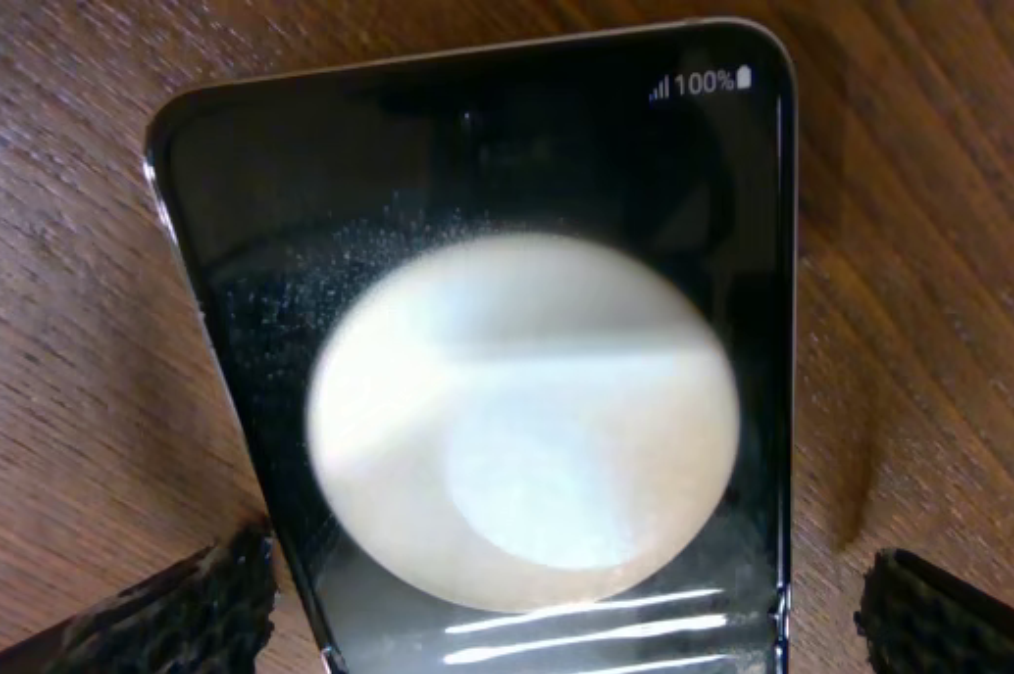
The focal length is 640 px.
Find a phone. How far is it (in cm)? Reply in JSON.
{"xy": [607, 138], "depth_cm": 7.3}
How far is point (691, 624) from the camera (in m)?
0.100
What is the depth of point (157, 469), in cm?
9.3
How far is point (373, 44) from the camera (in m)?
0.075
